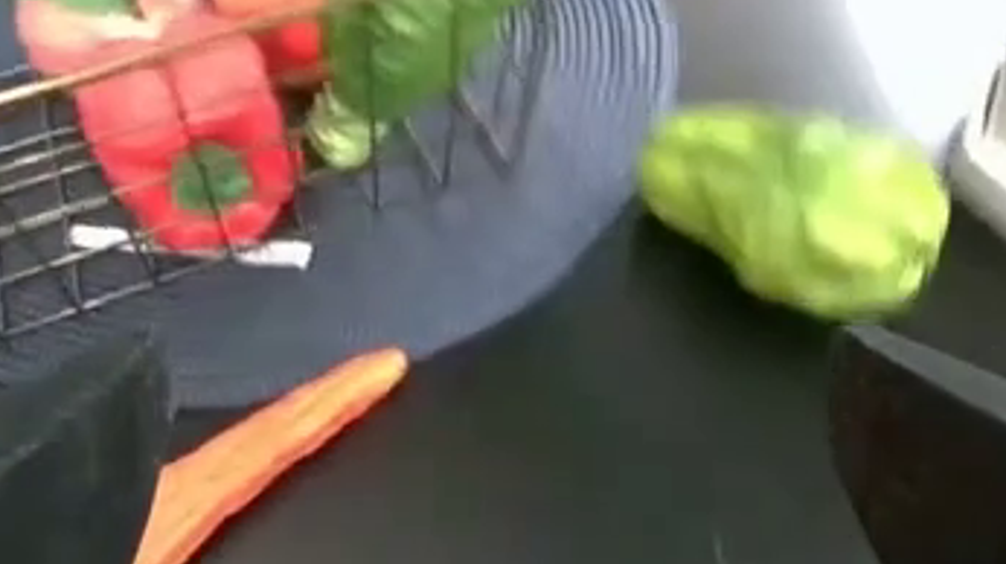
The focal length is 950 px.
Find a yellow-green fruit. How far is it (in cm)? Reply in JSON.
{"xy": [803, 196], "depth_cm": 29.2}
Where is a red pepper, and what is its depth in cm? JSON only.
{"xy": [184, 120], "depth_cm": 30.7}
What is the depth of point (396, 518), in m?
0.287
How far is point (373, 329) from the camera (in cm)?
33.0
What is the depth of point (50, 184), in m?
0.390
